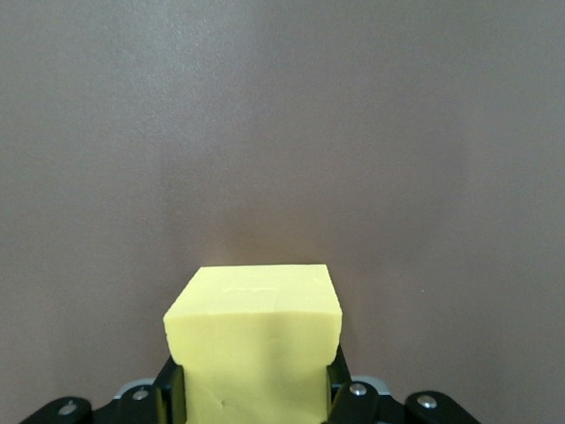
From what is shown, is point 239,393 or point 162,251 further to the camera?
point 162,251

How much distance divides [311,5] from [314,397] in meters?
0.17

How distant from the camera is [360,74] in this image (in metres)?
0.18

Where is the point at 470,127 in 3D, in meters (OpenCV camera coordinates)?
(0.091, -0.041, 0.180)

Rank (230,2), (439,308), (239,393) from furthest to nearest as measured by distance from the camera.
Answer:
(439,308) → (230,2) → (239,393)

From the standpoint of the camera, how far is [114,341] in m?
0.19

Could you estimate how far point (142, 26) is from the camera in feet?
0.56

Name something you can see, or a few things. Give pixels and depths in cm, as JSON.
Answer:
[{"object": "yellow block", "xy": [255, 348], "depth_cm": 12.6}]

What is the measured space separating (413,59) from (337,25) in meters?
0.04

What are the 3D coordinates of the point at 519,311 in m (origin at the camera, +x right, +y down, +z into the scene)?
(0.124, 0.052, 0.193)

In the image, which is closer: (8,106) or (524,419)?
(8,106)

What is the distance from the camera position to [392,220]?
0.19m

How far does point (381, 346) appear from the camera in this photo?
0.19 meters

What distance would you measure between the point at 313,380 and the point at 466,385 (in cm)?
11.9

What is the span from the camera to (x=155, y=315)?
189 millimetres

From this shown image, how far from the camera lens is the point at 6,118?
17.6cm

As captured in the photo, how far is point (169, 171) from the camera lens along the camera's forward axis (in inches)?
7.12

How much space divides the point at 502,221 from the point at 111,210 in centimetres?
19.5
